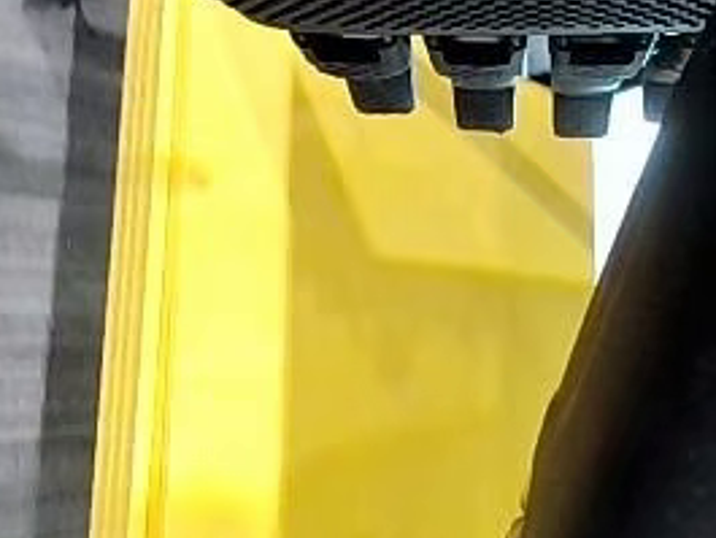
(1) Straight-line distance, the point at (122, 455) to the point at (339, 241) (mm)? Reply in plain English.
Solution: About 190 millimeters apart.
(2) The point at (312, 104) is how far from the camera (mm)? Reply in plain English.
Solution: 606 millimeters, roughly.
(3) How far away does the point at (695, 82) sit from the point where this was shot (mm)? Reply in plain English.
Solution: That's 63 millimeters.
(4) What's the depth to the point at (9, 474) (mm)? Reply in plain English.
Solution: About 682 millimeters.
